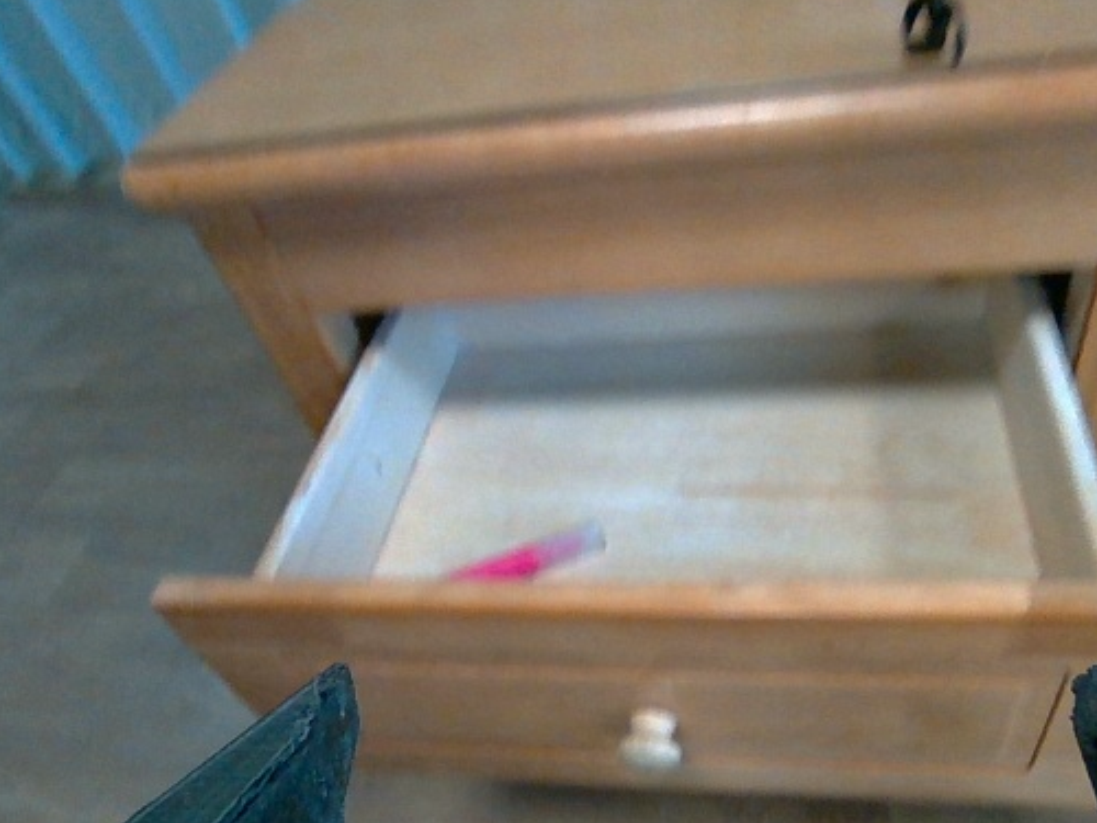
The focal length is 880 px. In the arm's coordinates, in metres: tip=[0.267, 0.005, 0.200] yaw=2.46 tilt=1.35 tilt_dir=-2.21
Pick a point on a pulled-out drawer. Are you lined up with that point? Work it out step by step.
Pulled-out drawer: at (690, 604)
Going straight down, the gripper lands: below the image
Offset right in the image ≈ -0.013 m
Offset up in the image ≈ 0.127 m
Image right, in the arm's axes = (cos(yaw), sin(yaw)) = (cos(2.46), sin(2.46)) = (-0.777, 0.630)
Image up, in the arm's axes = (-sin(yaw), cos(yaw)) = (-0.630, -0.777)
Move = offset right × image right + offset up × image up = -0.013 × (-0.777, 0.630) + 0.127 × (-0.630, -0.777) = (-0.070, -0.107) m
Target = tip + move = (0.267, 0.005) + (-0.070, -0.107) = (0.197, -0.102) m
Distance to move = √((-0.070)² + (-0.107)²) = 0.128 m
Lined up (within 0.02 m)? 0.128 ≥ 0.02, so no
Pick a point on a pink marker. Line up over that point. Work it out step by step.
Pink marker: at (527, 551)
Going straight down, the gripper lands: below the image
Offset right in the image ≈ -0.103 m
Offset up in the image ≈ 0.251 m
Image right, in the arm's axes = (cos(yaw), sin(yaw)) = (cos(2.46), sin(2.46)) = (-0.777, 0.630)
Image up, in the arm's axes = (-sin(yaw), cos(yaw)) = (-0.630, -0.777)
Move = offset right × image right + offset up × image up = -0.103 × (-0.777, 0.630) + 0.251 × (-0.630, -0.777) = (-0.078, -0.260) m
Target = tip + move = (0.267, 0.005) + (-0.078, -0.260) = (0.189, -0.255) m
Distance to move = √((-0.078)² + (-0.260)²) = 0.271 m
Lined up before the move (within 0.02 m)? 0.271 ≥ 0.02, so no
